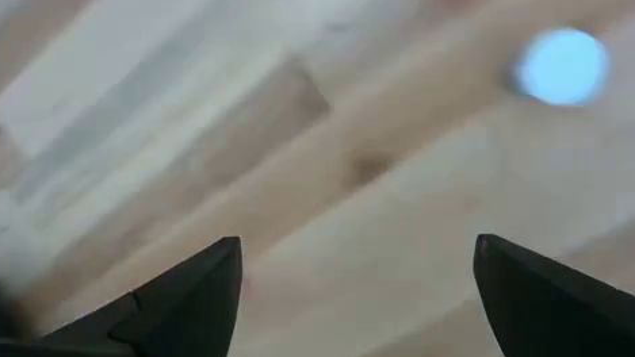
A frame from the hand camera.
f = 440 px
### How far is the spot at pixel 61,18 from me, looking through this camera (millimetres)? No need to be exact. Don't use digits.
two hundred sixty millimetres

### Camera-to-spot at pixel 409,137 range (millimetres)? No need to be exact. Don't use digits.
two hundred thirty-five millimetres

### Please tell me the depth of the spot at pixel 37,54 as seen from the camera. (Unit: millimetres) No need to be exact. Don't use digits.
two hundred sixty-eight millimetres

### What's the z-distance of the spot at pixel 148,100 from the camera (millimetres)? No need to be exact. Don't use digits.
two hundred sixty millimetres

